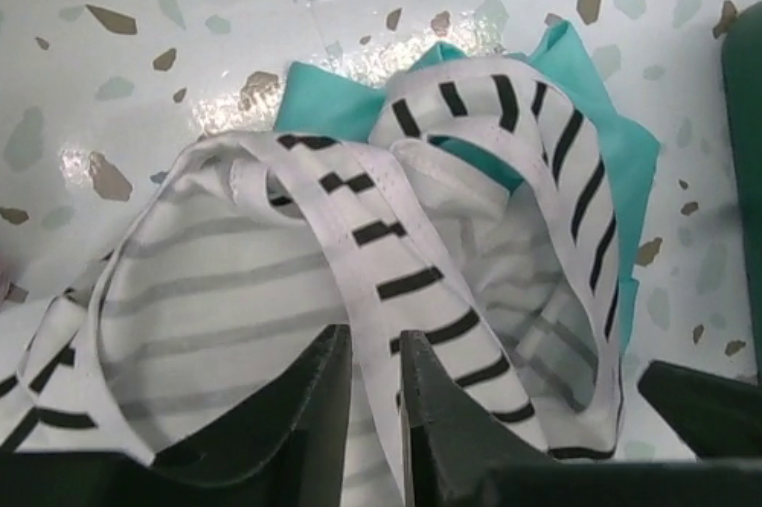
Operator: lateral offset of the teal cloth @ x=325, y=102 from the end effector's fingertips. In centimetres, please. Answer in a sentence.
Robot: Measured sideways from the fingers, the position of the teal cloth @ x=325, y=102 is 2.3 cm to the left.
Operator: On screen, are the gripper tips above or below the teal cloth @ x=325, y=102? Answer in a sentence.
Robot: In the image, the gripper tips are below the teal cloth @ x=325, y=102.
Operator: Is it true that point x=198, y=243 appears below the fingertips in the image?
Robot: No.
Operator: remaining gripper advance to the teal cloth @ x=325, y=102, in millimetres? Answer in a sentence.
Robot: Depth-wise, along the approach, the teal cloth @ x=325, y=102 lies in front of the fingers by 112 mm.
